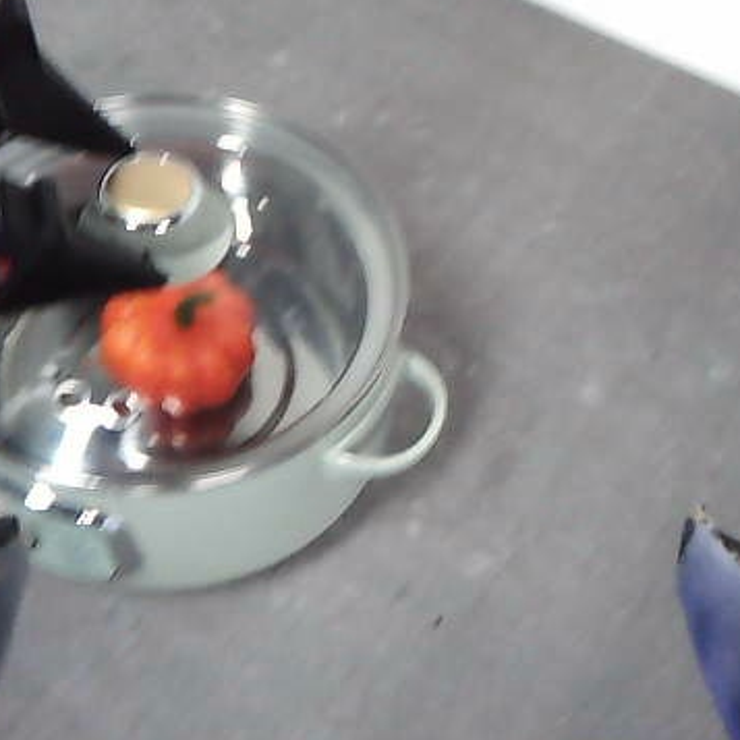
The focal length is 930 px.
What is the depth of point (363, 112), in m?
0.718
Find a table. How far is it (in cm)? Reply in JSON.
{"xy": [612, 488], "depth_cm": 56.0}
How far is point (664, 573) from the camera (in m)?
0.532
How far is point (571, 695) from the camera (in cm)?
49.1
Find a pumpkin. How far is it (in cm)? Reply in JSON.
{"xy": [179, 340], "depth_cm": 46.8}
